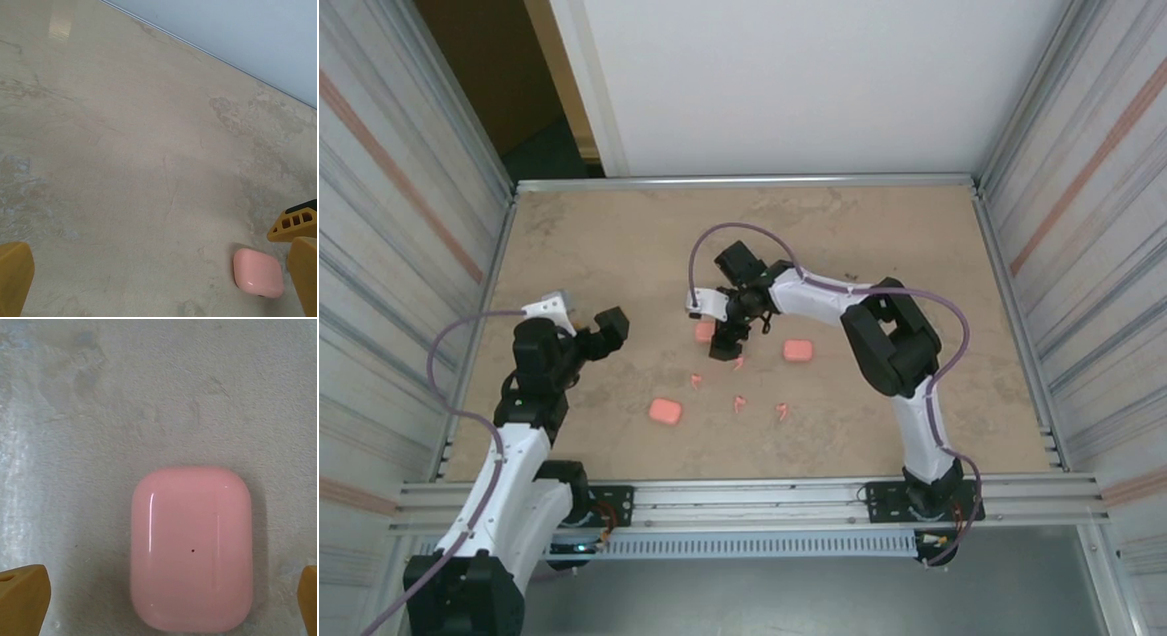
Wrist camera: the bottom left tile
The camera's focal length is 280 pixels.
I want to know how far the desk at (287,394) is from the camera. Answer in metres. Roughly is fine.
0.12 m, roughly.
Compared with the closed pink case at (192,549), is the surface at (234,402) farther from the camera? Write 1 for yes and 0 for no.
1
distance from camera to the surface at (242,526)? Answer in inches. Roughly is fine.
Somewhere near 4 in.
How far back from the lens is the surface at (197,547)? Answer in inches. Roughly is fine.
It's about 4 in away.
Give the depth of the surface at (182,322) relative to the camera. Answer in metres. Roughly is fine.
The camera is 0.13 m from the surface at (182,322).
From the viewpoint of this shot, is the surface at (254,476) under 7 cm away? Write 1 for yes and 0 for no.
0
